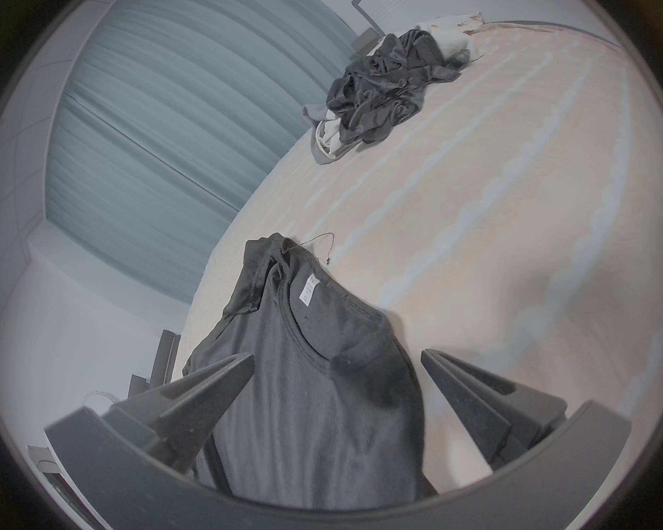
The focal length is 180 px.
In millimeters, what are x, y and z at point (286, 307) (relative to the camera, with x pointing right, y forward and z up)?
(-51, 200, -48)

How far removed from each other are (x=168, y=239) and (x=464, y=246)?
7.358 ft

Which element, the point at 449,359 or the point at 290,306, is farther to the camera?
the point at 290,306

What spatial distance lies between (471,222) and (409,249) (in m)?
0.051

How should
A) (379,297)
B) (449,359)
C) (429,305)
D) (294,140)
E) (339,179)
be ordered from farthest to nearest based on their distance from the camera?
(294,140), (339,179), (379,297), (429,305), (449,359)

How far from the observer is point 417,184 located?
15.9cm

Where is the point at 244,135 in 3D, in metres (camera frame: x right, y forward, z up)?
(-0.652, 1.112, 0.968)

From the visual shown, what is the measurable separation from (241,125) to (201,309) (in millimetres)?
1285

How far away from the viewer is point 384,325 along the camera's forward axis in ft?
0.358

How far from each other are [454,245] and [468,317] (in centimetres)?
5.0

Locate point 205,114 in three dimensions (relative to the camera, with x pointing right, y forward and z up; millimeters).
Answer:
(-921, 917, 1093)

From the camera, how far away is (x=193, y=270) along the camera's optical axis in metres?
1.800

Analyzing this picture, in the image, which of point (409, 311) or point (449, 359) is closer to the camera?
point (449, 359)

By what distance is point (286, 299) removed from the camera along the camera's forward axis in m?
0.207

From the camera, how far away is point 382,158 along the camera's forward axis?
0.223 meters

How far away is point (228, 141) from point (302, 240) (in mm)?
1436

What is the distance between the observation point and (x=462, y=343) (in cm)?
8.3

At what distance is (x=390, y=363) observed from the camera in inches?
3.90

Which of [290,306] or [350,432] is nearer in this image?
[350,432]

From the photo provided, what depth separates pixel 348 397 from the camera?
10.2 centimetres

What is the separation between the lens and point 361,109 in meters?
0.229

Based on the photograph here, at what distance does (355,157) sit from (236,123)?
1.351 m

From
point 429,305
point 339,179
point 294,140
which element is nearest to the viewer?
point 429,305
